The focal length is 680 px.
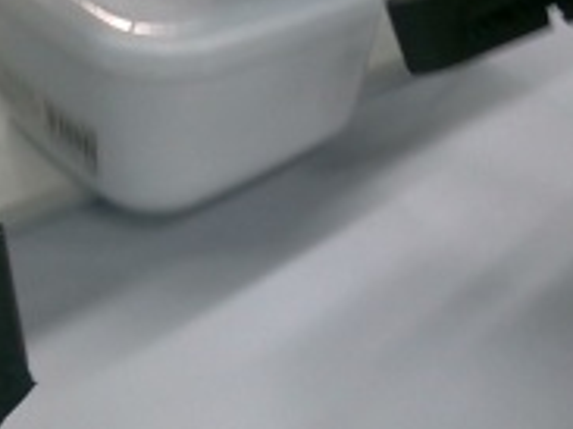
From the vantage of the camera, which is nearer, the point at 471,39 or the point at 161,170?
the point at 471,39

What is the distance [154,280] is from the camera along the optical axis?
0.224m

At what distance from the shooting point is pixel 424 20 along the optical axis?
0.188 meters

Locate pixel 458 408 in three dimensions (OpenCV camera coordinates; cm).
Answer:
(5.2, 5.9, 20.1)

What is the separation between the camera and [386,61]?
0.328 meters

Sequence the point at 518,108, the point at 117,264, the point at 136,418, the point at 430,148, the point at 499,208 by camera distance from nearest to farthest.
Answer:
1. the point at 136,418
2. the point at 117,264
3. the point at 499,208
4. the point at 430,148
5. the point at 518,108

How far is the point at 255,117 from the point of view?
223mm

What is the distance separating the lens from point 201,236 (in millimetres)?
243

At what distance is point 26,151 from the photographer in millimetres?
242

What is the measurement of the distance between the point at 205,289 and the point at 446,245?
94mm

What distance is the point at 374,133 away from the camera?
31.0 centimetres

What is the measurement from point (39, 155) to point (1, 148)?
1.4 cm

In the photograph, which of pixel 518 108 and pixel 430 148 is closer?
pixel 430 148

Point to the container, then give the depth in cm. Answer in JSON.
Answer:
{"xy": [164, 42], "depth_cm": 18.8}

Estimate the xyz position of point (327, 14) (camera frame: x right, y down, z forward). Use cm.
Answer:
(1.2, -6.1, 21.7)

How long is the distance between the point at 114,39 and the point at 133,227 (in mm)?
77

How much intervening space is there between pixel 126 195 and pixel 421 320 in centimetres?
10.6

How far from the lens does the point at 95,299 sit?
0.704ft
